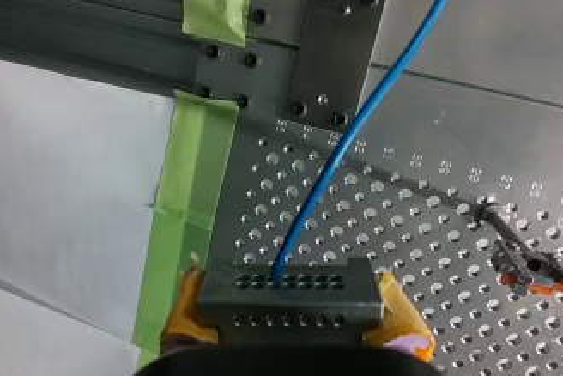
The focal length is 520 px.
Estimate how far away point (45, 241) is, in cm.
44.8
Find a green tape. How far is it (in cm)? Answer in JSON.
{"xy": [222, 28], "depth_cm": 37.3}
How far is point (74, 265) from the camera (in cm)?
44.3
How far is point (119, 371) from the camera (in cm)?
45.1
